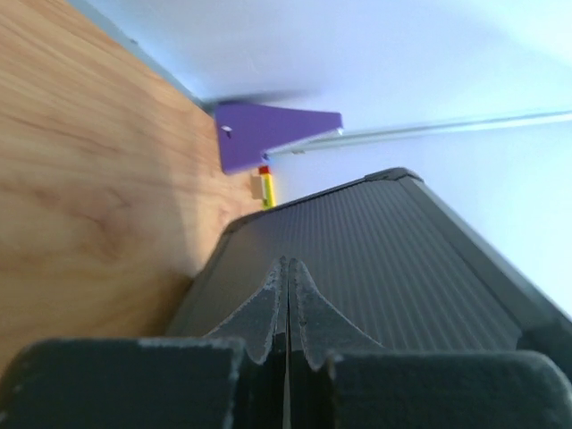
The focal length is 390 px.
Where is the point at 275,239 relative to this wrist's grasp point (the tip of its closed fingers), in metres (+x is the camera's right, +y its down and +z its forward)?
(-0.011, 0.007, 0.241)

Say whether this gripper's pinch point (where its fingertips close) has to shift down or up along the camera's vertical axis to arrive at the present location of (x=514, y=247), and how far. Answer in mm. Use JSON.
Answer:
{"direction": "down", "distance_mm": 63}

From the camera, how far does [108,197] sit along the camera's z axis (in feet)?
0.947

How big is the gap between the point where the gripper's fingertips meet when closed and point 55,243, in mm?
159

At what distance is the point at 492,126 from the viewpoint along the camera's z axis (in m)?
0.923

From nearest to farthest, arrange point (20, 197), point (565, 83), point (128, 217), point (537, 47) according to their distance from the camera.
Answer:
1. point (20, 197)
2. point (128, 217)
3. point (537, 47)
4. point (565, 83)

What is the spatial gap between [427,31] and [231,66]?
0.235 m

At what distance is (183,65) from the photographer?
448 mm

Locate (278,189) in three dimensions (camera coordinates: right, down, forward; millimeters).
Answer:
(-20, -65, 1031)

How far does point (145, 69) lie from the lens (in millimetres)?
375

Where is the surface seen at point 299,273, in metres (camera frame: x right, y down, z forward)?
(0.004, 0.018, 0.120)

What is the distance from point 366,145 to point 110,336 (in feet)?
2.765

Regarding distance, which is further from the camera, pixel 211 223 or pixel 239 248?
pixel 211 223

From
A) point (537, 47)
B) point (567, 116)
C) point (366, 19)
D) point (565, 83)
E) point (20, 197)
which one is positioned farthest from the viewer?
point (567, 116)

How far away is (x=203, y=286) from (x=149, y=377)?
35.1cm

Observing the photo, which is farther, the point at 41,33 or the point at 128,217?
the point at 128,217

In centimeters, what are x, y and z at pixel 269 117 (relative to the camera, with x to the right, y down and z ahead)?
(-2.6, -15.3, 61.4)

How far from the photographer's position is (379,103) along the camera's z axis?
733mm

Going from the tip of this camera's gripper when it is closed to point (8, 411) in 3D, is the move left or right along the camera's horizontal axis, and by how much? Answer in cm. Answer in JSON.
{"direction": "left", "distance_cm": 2.3}

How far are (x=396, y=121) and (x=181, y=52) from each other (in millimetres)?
613

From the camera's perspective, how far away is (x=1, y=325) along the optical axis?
18.5 centimetres

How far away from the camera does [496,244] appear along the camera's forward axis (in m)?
0.964

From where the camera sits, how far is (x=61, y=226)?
23.4 cm

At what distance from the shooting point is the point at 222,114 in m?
0.608

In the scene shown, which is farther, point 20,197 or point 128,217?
point 128,217

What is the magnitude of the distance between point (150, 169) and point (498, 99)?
2.411 ft

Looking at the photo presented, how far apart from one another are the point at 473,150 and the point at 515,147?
3.93 inches
